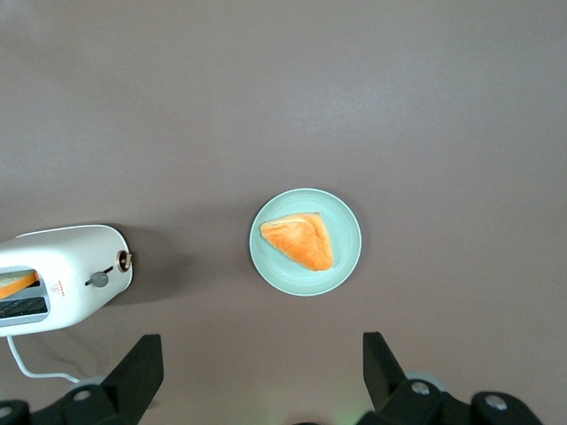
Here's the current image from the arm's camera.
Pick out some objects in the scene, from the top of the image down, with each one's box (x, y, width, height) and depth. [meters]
- light green plate: [250, 189, 111, 107]; 0.638 m
- triangular bread slice: [260, 212, 73, 59]; 0.595 m
- white toaster: [0, 225, 133, 111]; 0.497 m

